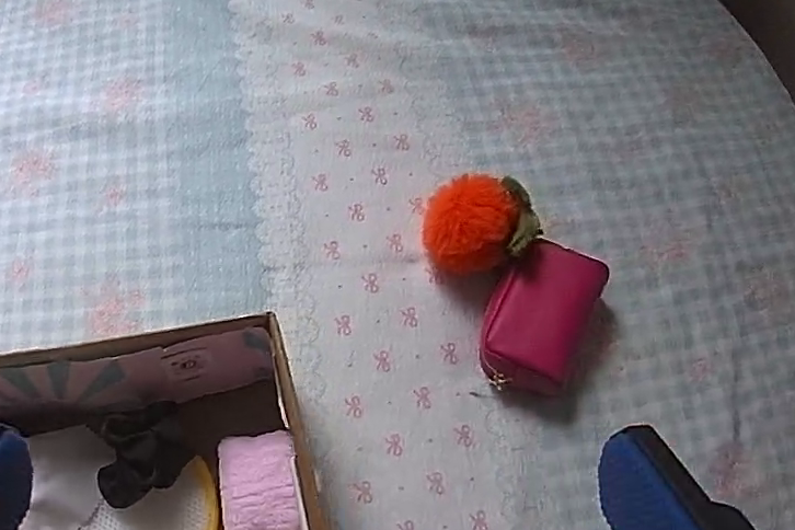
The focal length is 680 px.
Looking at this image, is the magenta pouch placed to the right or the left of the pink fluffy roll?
Right.
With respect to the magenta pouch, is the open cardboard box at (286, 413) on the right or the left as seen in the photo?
Left.
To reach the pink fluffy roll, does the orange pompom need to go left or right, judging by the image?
Left.
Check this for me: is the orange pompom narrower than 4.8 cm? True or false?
False.
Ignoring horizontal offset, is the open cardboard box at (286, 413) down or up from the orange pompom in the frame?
Down.
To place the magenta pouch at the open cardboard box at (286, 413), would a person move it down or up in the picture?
Down.
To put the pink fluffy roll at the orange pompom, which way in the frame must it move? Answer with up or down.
Up.
